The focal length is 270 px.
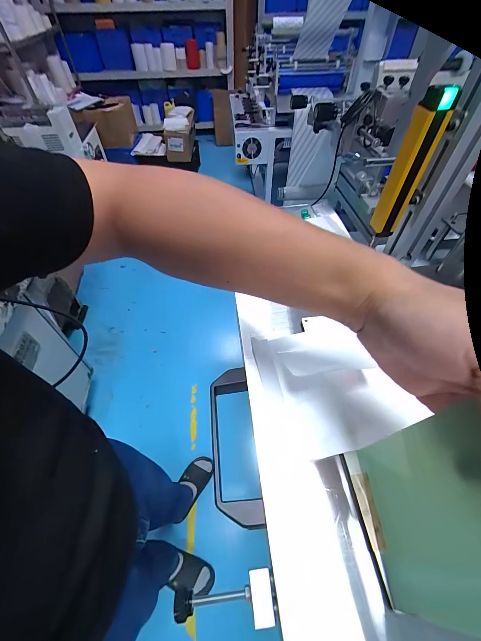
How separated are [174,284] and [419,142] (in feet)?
5.403

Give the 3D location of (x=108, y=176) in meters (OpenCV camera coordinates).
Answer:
(-0.105, -0.114, 0.216)

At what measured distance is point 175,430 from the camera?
135.5cm

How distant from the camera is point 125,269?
2.094m

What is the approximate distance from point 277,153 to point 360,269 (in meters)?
2.070

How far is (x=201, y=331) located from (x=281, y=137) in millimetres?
1350

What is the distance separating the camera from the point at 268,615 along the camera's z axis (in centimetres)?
18.7

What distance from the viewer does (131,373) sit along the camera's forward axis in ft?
5.136

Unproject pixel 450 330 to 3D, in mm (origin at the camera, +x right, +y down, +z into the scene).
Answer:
(89, 4, 115)

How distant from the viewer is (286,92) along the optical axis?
1.861 metres

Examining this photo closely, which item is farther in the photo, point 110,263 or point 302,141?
point 110,263

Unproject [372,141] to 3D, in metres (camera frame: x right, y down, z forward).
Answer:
(0.290, -0.391, 0.596)

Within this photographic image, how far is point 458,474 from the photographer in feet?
0.459

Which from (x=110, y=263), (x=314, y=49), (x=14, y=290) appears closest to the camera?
(x=14, y=290)

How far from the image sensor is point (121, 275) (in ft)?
6.688

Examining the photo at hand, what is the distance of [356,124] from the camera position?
631 millimetres

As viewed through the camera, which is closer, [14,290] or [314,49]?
[14,290]

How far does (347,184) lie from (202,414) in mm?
1196

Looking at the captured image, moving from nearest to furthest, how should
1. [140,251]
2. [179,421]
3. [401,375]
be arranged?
[401,375] → [140,251] → [179,421]

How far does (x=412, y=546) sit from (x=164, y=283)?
1862 millimetres

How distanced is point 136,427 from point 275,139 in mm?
1904

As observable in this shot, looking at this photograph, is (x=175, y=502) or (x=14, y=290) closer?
(x=14, y=290)

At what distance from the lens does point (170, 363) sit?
5.260 ft
